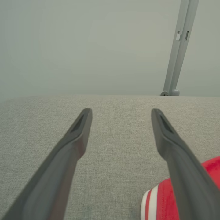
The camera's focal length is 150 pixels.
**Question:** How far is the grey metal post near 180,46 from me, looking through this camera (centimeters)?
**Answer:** 59.1

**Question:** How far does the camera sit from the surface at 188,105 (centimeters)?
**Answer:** 34.4

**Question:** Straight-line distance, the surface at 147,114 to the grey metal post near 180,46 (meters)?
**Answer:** 0.451

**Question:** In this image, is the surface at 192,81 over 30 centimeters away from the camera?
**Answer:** yes

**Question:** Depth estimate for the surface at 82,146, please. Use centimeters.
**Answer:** 8.4

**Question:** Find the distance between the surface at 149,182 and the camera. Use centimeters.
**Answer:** 18.6

